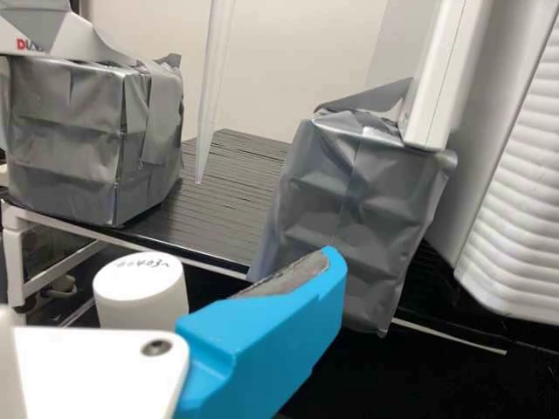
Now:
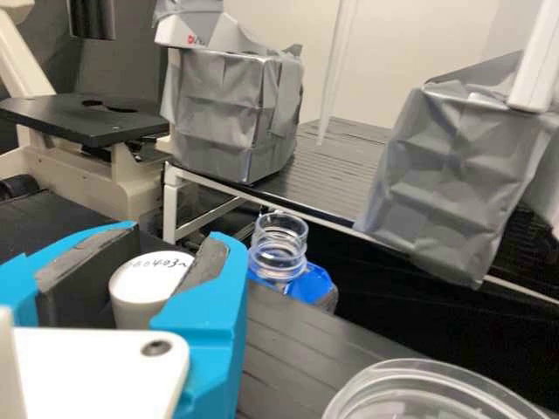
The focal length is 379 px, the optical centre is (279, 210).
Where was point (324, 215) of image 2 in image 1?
[214, 259]
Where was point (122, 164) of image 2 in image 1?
out of view
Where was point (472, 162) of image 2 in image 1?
[371, 204]
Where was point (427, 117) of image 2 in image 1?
[320, 153]
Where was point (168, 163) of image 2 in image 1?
[3, 201]
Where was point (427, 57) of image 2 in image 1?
[317, 71]
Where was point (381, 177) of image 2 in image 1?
[274, 220]
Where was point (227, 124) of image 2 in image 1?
[81, 153]
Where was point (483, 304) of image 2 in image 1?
hidden
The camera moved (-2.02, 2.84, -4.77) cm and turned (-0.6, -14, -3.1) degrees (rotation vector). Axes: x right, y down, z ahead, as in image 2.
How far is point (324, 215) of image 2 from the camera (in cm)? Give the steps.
In image 1: (214, 259)
Lens distortion: small
With the camera's turn undone = (214, 259) rotated by (0.6, 14, 3.1) degrees = (305, 253)
Disparity in y = 253 - 215 = 38 px
Pixels from centre = 253 - 210 = 43 px
Depth = (focal length * move down - pixels from centre * move ahead) / disparity = (379 * 2.84 - 43 * (-4.77)) / 38 = (1076.36 - (-205.11)) / 38 = 1281.47 / 38 = 33.7 cm
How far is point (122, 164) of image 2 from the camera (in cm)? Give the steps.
In image 1: out of view, so can't triangulate
Depth ~ 41.0 cm
